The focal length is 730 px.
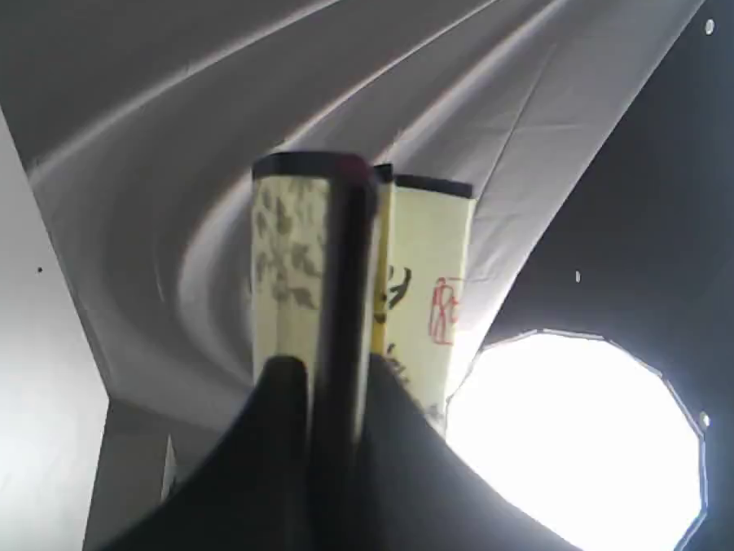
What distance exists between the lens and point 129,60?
1.259 meters

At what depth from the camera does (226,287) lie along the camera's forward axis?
1860 mm

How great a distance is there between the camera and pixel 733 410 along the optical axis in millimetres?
3536

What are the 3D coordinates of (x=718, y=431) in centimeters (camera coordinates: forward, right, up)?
(360.5, 161.9, -71.7)

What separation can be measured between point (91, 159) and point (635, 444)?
245.3 cm

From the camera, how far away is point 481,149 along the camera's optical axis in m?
1.709

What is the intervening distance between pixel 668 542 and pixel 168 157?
2440 millimetres

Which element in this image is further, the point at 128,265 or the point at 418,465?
the point at 128,265

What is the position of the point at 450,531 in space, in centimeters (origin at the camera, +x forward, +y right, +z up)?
(7.0, 0.8, -2.3)

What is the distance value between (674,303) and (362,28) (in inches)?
119.29

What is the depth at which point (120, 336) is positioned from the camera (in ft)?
6.446

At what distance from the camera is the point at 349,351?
92mm

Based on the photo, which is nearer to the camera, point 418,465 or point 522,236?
point 418,465

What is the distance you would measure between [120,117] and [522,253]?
121.5 cm

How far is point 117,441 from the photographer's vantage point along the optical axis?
2.095m

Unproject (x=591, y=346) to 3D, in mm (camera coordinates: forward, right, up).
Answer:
(3246, 950, -300)

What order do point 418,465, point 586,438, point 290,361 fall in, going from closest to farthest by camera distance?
point 418,465, point 290,361, point 586,438

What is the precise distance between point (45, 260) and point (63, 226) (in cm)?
114.7

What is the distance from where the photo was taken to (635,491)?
301.1 cm

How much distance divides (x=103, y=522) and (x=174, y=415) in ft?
1.416

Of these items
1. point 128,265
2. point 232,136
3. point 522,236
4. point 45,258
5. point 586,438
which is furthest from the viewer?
point 586,438

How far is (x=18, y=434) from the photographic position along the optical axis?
0.494 metres
